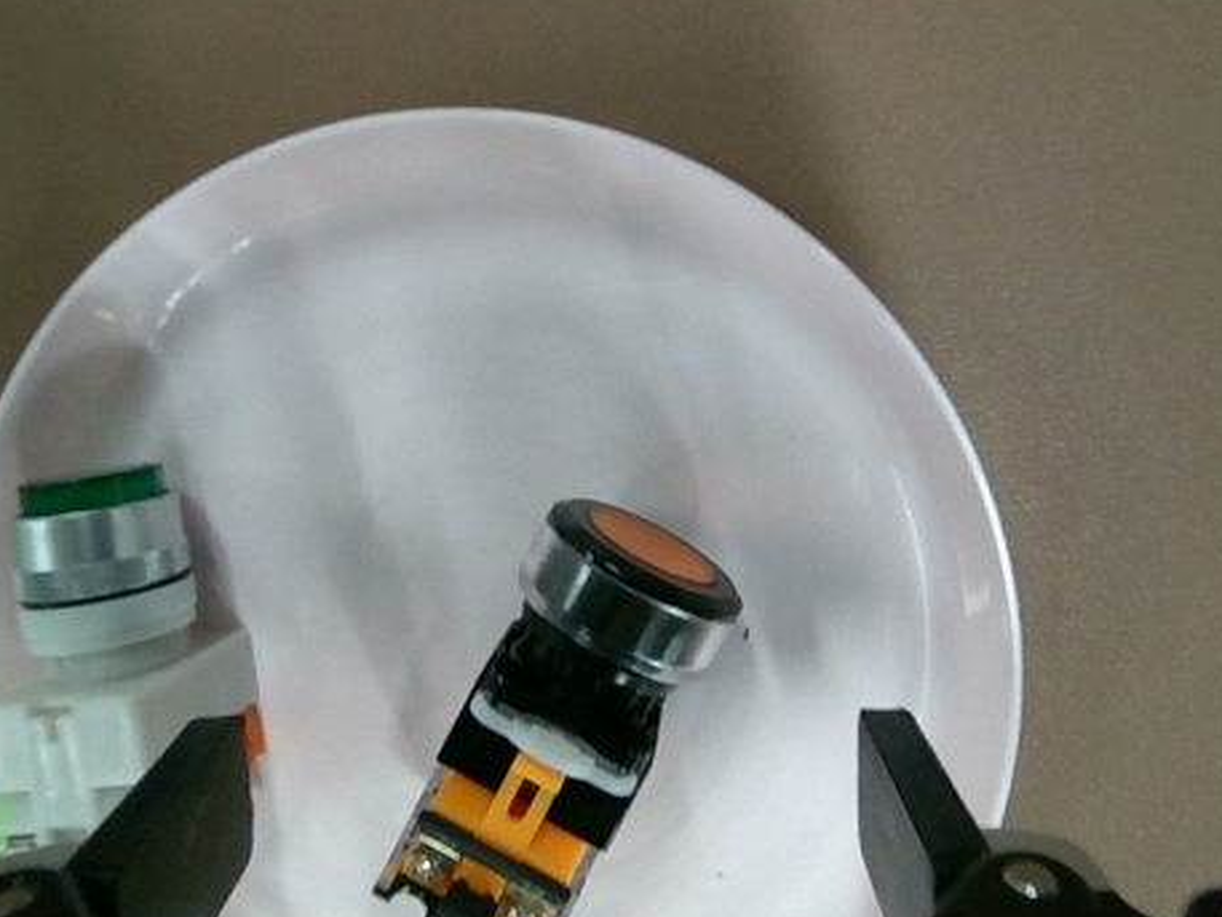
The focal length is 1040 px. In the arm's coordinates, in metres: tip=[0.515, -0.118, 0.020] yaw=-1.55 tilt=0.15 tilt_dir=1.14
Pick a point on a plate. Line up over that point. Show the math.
Plate: at (410, 330)
Spot straight below the gripper: (553, 731)
Error right in the picture ≈ -0.029 m
Error up in the picture ≈ 0.064 m
Picture right, in the arm's axes = (cos(yaw), sin(yaw)) = (cos(-1.55), sin(-1.55)) = (0.021, -1.000)
Picture up, in the arm's axes = (-sin(yaw), cos(yaw)) = (1.000, 0.021)
Move = error right · picture right + error up · picture up = -0.029 · (0.021, -1.000) + 0.064 · (1.000, 0.021) = (0.063, 0.030) m
New position = tip + move = (0.515, -0.118) + (0.063, 0.030) = (0.578, -0.088) m
Distance to move = √(0.063² + 0.030²) = 0.070 m
Lined up already (within 0.02 m)? 0.070 ≥ 0.02, so no
